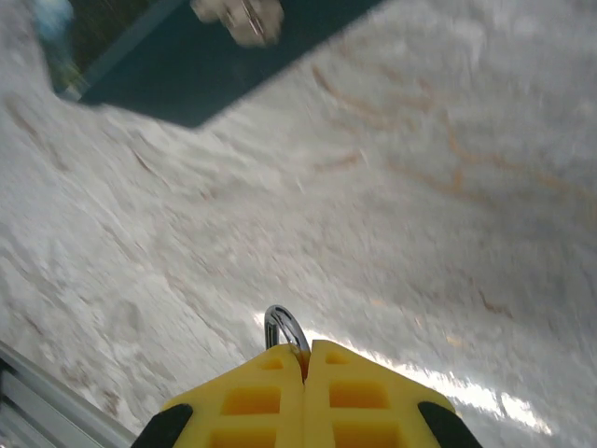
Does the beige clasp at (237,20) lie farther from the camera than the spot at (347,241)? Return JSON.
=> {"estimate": false}
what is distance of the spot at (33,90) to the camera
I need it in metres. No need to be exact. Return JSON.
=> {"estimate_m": 0.30}
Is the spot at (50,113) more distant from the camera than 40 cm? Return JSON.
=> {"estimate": false}
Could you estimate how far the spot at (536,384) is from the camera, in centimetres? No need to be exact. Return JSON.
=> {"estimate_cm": 14}
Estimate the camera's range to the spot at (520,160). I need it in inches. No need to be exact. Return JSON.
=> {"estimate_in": 5}
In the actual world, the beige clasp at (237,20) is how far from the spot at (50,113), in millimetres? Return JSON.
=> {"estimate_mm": 231}
